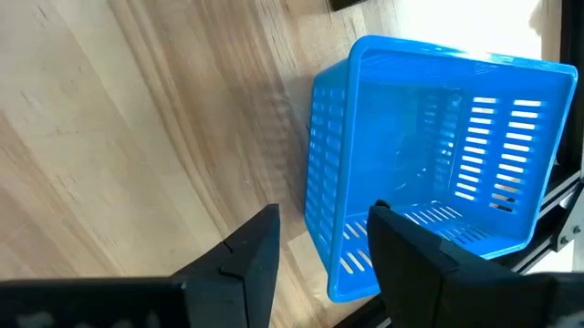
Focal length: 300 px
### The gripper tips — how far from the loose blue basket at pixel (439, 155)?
Around 0.147 m to the loose blue basket at pixel (439, 155).

